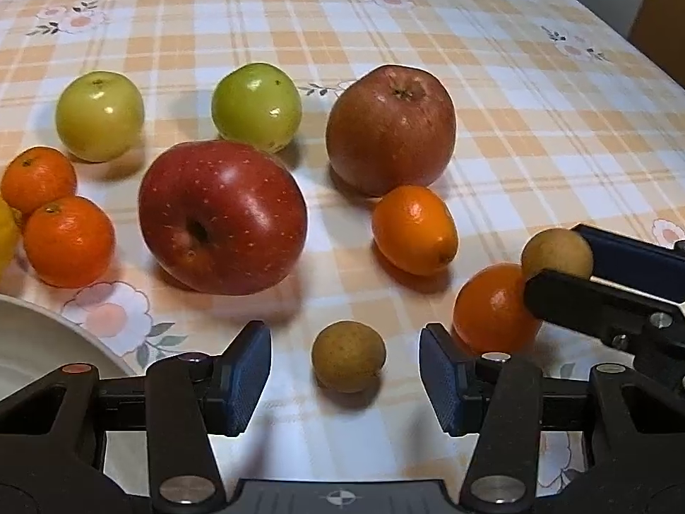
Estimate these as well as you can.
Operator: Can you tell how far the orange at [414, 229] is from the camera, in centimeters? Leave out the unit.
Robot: 21.8
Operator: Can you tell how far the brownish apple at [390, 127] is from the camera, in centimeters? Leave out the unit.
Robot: 23.6
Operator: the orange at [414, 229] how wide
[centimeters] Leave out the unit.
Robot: 3.4
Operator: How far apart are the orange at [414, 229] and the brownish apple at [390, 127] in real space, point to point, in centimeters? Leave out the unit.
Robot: 4.9
